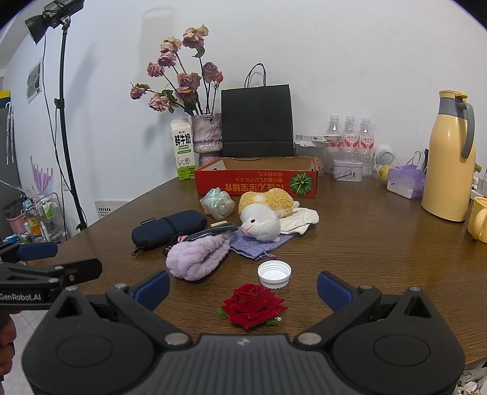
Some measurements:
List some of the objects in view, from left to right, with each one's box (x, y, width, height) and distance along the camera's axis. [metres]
1. milk carton: [171, 118, 25, 62]; 0.760 m
2. marble flower vase: [191, 113, 31, 54]; 0.771 m
3. red cardboard box: [195, 157, 122, 40]; 0.535 m
4. crumpled clear plastic bag: [200, 188, 35, 32]; 0.438 m
5. red rose flower: [213, 71, 10, 16]; 0.597 m
6. red rose flower: [221, 284, 67, 45]; 0.202 m
7. black paper bag: [221, 85, 73, 72]; 0.729 m
8. plush sheep toy: [239, 188, 60, 54]; 0.357 m
9. white plastic bottle cap: [258, 260, 34, 29]; 0.265 m
10. clear plastic water bottle: [325, 115, 18, 59]; 0.742 m
11. clear plastic water bottle: [344, 115, 15, 45]; 0.712 m
12. clear plastic water bottle: [359, 117, 15, 59]; 0.699 m

